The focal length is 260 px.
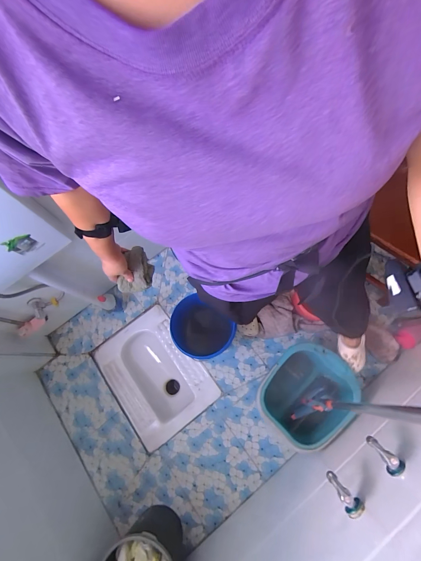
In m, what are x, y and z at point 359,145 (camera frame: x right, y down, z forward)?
(0.101, -0.092, 0.174)

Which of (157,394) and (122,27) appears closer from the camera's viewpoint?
(122,27)

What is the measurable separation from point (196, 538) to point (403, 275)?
127.8 cm

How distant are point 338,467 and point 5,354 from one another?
1.22 meters

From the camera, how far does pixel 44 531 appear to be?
42.27 inches

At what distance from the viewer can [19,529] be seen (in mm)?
968

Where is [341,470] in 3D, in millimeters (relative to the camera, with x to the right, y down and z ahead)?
(397, 576, 775)

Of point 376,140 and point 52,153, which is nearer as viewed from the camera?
point 376,140

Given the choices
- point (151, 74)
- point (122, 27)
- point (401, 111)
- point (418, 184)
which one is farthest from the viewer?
point (418, 184)

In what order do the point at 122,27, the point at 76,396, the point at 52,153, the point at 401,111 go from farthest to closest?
the point at 76,396
the point at 52,153
the point at 401,111
the point at 122,27

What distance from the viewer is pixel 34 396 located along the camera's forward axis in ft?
3.80

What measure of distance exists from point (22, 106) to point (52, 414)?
1.50 meters

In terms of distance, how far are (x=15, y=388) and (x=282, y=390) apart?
1.09m

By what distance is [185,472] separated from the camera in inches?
43.08

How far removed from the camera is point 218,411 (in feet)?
3.79

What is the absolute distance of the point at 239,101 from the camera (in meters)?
0.16

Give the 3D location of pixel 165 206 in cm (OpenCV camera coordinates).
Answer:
(-4.0, -6.5, 22.5)

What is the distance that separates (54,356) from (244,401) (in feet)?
3.10

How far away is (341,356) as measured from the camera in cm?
102.8

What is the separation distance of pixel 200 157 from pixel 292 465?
121.9 centimetres

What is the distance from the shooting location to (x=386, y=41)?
0.453 feet

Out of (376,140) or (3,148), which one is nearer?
(376,140)

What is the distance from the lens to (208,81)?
149 millimetres
